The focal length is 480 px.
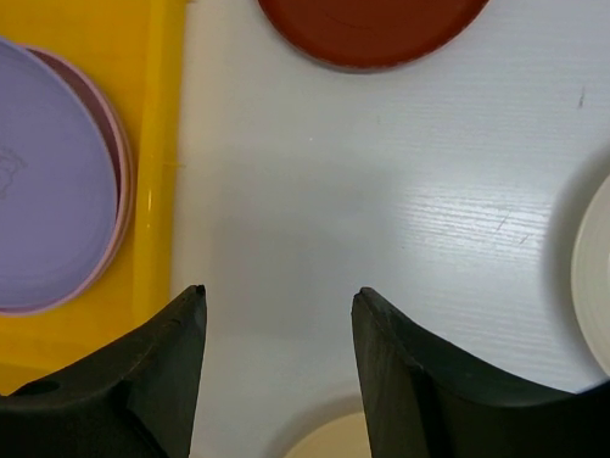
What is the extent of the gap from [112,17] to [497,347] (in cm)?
37.0

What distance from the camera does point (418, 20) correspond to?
0.32 m

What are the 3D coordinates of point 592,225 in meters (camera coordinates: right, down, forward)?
(0.178, -0.002, 0.301)

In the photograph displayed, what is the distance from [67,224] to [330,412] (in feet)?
0.78

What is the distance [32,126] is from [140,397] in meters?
0.32

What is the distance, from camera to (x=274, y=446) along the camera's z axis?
1.150 feet

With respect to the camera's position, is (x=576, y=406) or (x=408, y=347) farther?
(x=408, y=347)

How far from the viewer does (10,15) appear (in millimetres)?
374

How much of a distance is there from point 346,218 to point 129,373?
0.873 feet

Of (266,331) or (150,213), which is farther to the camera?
(266,331)

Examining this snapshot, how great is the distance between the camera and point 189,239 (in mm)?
357

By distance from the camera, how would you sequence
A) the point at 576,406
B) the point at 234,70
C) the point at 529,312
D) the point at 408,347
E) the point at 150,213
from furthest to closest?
the point at 234,70 > the point at 529,312 > the point at 150,213 > the point at 408,347 > the point at 576,406

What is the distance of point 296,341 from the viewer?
1.135 ft

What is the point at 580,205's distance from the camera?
315mm

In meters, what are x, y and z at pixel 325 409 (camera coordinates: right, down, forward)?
(0.015, 0.130, 0.344)

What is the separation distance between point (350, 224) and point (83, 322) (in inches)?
8.73

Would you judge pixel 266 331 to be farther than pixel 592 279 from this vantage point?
Yes

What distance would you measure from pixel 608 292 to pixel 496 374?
10.83 inches

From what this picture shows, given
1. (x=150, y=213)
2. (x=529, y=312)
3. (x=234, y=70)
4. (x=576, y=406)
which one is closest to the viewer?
(x=576, y=406)

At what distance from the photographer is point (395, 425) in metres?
0.10

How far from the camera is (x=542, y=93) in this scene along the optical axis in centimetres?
31.6

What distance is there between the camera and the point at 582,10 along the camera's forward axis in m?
0.31

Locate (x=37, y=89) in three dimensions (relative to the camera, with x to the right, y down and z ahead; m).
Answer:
(-0.184, -0.096, 0.319)
